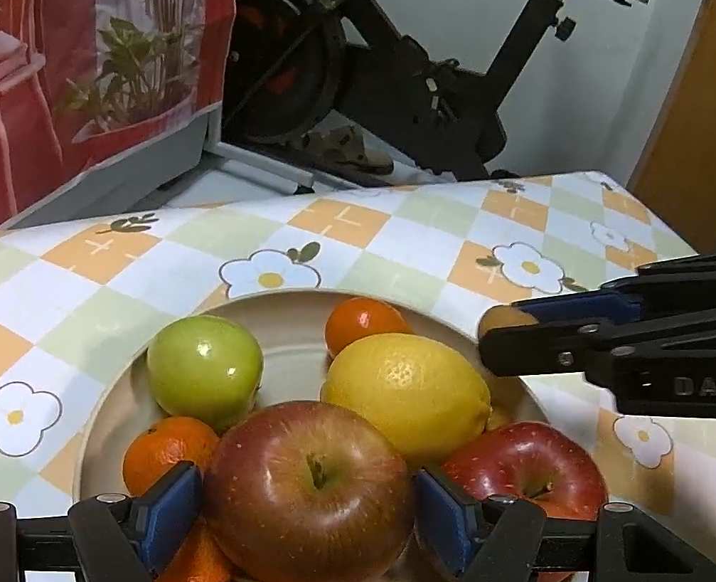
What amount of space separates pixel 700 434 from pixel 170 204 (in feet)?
3.767

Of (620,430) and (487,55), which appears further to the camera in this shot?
(487,55)

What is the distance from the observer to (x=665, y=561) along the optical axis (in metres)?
0.072

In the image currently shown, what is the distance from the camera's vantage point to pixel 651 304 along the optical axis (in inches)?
8.08

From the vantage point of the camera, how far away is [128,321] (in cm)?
25.7

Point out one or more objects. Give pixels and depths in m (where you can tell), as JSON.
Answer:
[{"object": "green apple", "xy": [206, 369], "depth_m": 0.192}, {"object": "cream plate", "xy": [117, 408], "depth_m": 0.189}, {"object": "exercise bike", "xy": [387, 60]}, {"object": "large red-brown apple", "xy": [309, 494], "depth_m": 0.137}, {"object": "lemon", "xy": [405, 398], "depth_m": 0.184}, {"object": "red apple", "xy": [526, 469], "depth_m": 0.161}]

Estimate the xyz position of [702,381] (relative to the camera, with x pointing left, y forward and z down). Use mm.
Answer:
(-99, 126, 22)

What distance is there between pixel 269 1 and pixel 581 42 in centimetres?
76.4

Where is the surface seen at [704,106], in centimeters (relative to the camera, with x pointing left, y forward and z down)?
(-51.9, 63.5, -28.6)

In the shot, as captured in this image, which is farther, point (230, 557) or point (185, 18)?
point (185, 18)

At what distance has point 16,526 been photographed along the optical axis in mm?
76

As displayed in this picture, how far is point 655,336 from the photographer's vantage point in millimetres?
148

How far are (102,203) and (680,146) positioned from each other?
3.410ft

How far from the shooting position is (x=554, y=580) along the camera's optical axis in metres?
0.151

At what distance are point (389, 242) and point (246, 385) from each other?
0.181m

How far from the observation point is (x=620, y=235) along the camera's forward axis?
439 mm

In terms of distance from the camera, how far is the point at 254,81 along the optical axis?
4.003ft

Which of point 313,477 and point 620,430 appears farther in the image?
point 620,430
